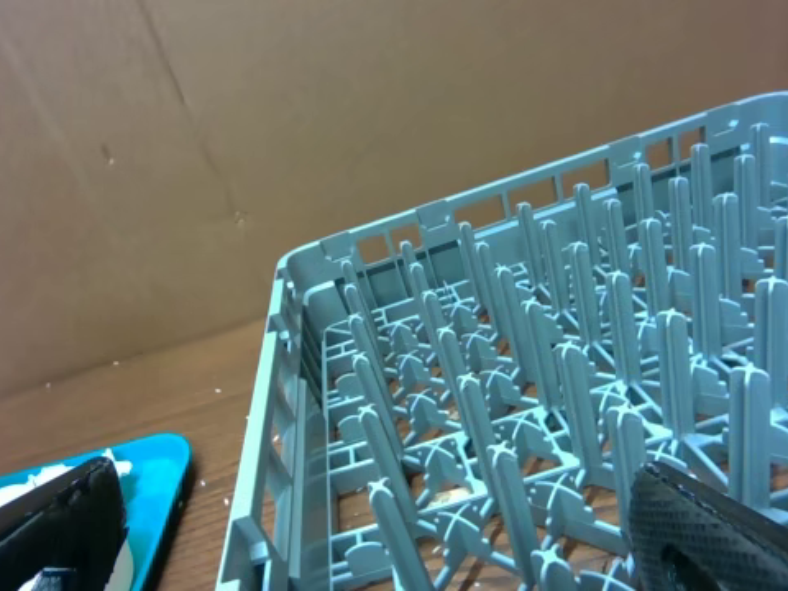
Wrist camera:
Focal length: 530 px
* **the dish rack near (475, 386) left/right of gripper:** right
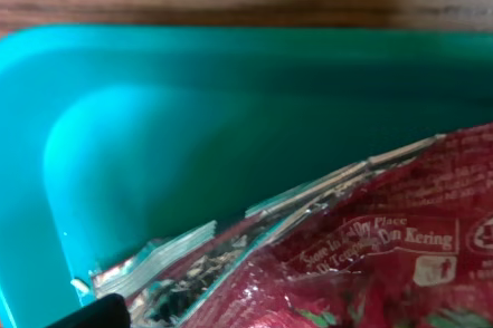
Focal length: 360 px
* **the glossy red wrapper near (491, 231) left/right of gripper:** right
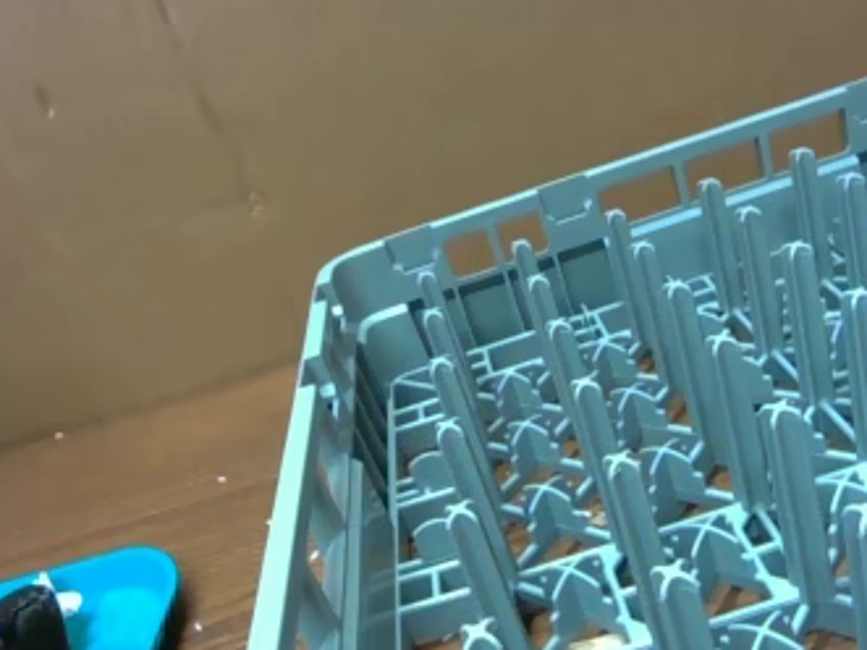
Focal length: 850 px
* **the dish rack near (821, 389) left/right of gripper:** right
